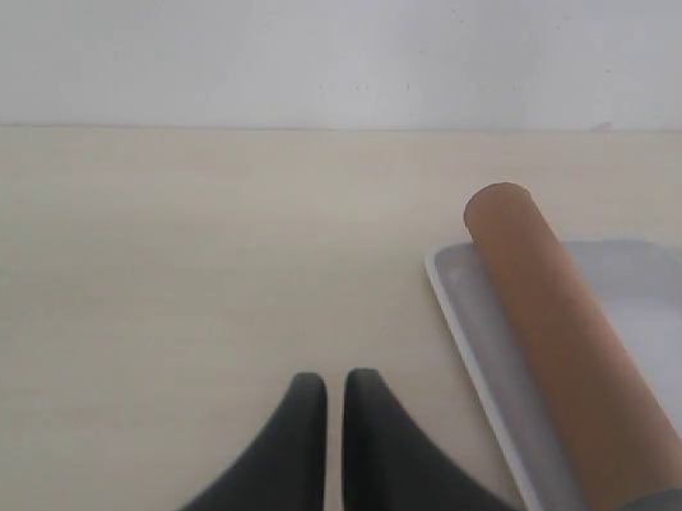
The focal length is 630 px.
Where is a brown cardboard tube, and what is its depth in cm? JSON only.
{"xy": [641, 483], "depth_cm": 26.7}
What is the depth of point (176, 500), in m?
0.302
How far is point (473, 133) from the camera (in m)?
0.676
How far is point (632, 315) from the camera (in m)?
0.427
